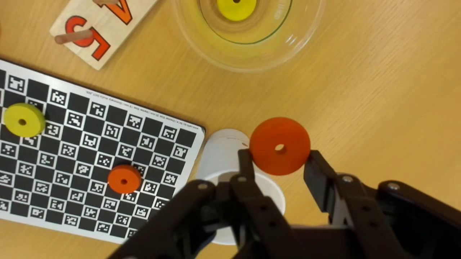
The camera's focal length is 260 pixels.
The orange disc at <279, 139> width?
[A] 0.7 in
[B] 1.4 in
[B] 1.4 in
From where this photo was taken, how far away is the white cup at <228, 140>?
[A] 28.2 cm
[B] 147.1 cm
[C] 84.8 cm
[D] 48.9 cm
[A] 28.2 cm
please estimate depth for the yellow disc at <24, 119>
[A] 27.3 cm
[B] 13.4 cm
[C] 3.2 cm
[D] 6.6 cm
[A] 27.3 cm
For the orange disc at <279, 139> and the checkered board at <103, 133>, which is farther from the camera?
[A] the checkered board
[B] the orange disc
[A] the checkered board
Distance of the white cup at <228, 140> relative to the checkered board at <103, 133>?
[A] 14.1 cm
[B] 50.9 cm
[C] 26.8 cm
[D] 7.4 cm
[A] 14.1 cm
